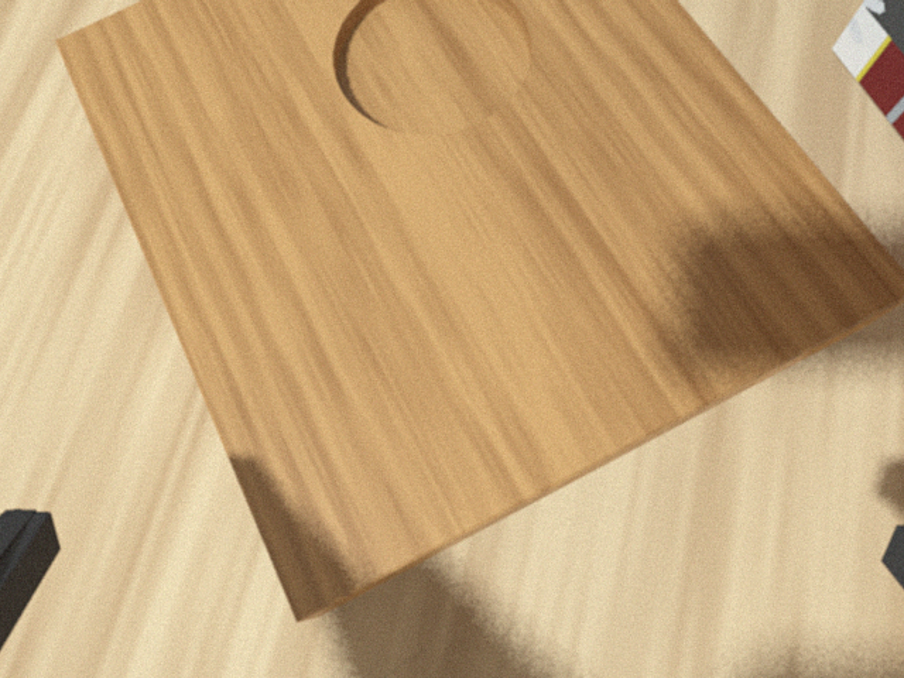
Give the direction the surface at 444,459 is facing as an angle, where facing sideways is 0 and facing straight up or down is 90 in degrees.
90

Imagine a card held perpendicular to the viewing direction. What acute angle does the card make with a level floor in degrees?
18

